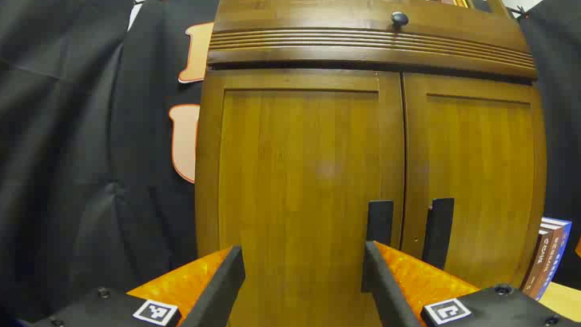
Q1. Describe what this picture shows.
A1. A brown wooden cabinet stands in front of black fabric, with books at the right and two orange-and-black gripper fingers in the foreground.

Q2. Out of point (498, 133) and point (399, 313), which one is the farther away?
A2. point (498, 133)

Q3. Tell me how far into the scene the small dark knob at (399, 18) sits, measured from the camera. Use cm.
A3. 30.3 cm

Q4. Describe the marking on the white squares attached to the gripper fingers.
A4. Black-and-white square marker patterns

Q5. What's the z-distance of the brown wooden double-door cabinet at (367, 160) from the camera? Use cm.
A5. 33.7 cm

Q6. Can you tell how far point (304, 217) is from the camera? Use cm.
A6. 34.5 cm

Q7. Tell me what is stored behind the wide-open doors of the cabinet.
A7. The cabinet doors are closed, so nothing inside can be seen.

